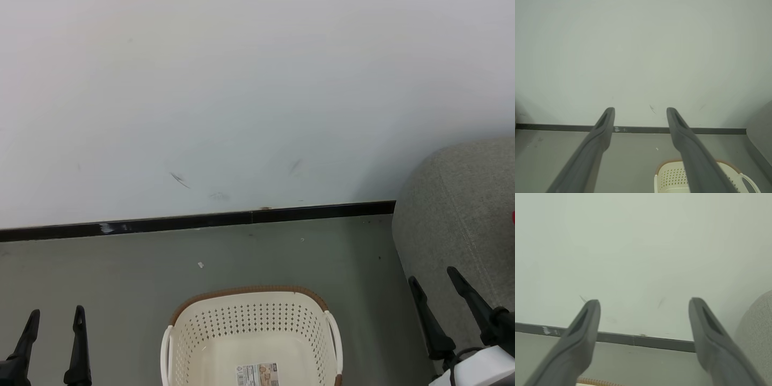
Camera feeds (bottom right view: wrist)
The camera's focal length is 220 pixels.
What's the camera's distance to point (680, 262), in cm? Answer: roughly 58.0 cm
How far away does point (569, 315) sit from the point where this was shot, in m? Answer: roughly 0.775 m
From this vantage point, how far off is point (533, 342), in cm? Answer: roughly 82.5 cm
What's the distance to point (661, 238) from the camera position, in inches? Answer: roughly 22.1 in
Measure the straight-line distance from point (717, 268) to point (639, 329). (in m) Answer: roughly 0.317 m
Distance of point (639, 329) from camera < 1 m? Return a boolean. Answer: true
